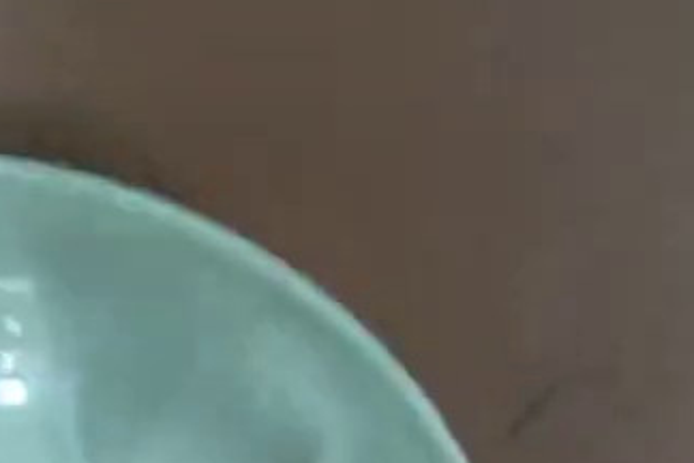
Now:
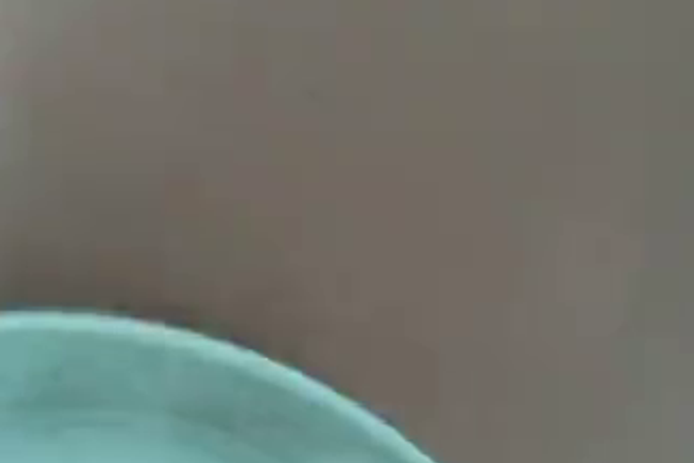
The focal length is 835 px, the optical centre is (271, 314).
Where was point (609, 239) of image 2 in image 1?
out of view
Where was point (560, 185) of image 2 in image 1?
out of view
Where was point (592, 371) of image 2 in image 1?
out of view
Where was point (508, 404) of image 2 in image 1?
out of view
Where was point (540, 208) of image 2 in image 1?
out of view
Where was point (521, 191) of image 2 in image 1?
out of view
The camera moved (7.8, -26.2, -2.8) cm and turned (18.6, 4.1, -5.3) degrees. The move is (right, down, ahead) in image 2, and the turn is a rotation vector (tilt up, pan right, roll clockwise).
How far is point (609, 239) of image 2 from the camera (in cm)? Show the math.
In image 1: out of view, so can't triangulate
Depth by eye ≈ 16.4 cm
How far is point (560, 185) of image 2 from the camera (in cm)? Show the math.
In image 1: out of view, so can't triangulate
Depth by eye ≈ 16.3 cm
